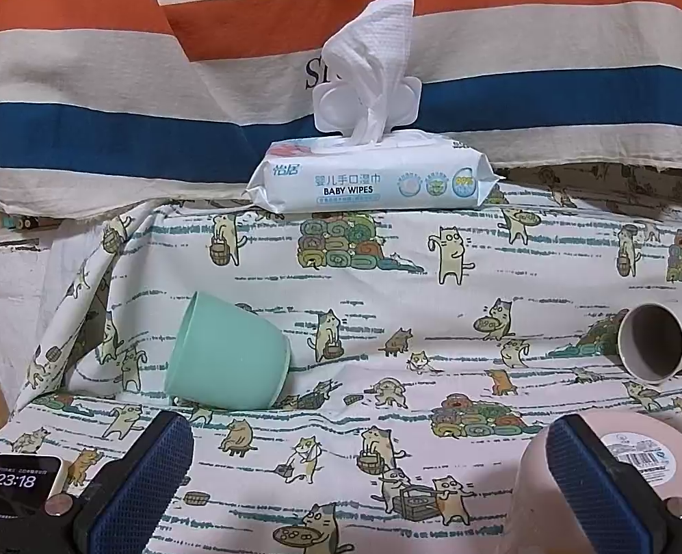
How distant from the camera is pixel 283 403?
1.160ft

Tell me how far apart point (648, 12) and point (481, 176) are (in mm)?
285

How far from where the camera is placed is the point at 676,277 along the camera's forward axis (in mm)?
368

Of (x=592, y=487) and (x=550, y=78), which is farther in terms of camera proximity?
(x=550, y=78)

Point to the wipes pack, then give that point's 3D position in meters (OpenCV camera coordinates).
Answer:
[369, 179], at (0.023, -0.081, 0.343)

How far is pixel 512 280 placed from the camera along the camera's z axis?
367 mm

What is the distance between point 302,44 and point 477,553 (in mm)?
436

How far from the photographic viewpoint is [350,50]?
12.89 inches

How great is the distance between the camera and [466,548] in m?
0.184

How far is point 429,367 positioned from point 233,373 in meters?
0.180

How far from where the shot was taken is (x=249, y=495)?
233mm

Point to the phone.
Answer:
[17,487]

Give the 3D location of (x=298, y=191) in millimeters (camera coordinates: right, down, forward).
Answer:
(-35, -71, 344)

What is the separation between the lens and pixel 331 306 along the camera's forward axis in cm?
38.2

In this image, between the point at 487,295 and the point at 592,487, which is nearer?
the point at 592,487

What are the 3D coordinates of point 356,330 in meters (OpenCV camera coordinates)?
(0.014, 0.049, 0.381)

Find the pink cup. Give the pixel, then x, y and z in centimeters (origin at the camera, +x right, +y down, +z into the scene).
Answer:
[540,532], at (6.5, 8.5, 10.9)

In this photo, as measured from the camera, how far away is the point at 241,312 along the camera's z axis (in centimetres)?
35.3

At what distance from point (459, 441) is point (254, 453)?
0.148 meters

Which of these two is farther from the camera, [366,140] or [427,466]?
[366,140]

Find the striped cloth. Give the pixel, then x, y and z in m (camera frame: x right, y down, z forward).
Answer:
[278,19], at (-0.063, -0.247, 0.347)
